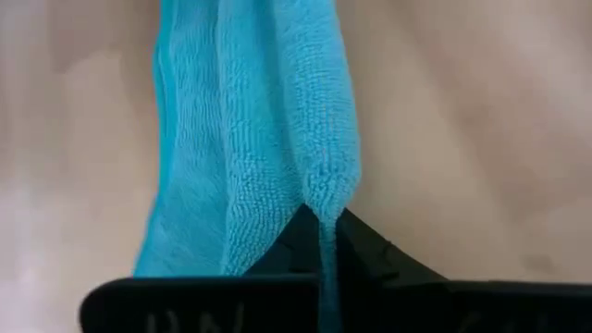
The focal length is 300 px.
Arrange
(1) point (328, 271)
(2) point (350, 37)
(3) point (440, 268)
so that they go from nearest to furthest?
(1) point (328, 271)
(3) point (440, 268)
(2) point (350, 37)

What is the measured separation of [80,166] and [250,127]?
12.7 centimetres

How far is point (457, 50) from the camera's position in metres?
0.13

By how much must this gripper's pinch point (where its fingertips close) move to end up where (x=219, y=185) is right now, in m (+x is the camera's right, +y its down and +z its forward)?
(-0.045, -0.012, 0.023)

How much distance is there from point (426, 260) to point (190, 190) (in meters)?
0.11

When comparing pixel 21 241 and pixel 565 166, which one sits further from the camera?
pixel 21 241

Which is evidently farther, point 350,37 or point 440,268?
point 350,37

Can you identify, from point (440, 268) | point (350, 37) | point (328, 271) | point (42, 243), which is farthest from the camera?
point (42, 243)

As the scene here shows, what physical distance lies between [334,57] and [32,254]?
0.20 meters

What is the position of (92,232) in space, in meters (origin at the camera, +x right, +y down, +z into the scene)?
(-0.113, 0.035, 0.163)

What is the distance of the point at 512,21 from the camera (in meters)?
0.12

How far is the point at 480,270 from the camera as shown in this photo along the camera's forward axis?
0.356 feet

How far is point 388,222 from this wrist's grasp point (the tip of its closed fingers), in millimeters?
29

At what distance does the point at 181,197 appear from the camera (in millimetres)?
141

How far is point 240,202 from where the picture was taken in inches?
4.27

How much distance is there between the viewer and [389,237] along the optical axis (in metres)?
0.12

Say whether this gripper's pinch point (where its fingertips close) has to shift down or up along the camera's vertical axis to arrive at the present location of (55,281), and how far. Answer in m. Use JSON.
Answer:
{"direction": "down", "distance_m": 0.043}

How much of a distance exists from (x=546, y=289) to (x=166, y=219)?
0.14 metres

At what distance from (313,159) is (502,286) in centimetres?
7.0

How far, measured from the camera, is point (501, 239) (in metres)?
0.11

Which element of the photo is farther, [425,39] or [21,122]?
[21,122]

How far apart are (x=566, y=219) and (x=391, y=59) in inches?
3.54

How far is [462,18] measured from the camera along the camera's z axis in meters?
0.13

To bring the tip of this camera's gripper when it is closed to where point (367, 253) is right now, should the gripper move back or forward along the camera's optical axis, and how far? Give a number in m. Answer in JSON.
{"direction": "back", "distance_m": 0.041}

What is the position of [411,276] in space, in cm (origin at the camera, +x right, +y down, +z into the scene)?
(2.2, 2.1, 5.9)

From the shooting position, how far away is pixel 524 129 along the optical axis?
113 mm

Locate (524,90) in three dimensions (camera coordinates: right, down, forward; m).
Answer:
(0.089, -0.031, 0.116)
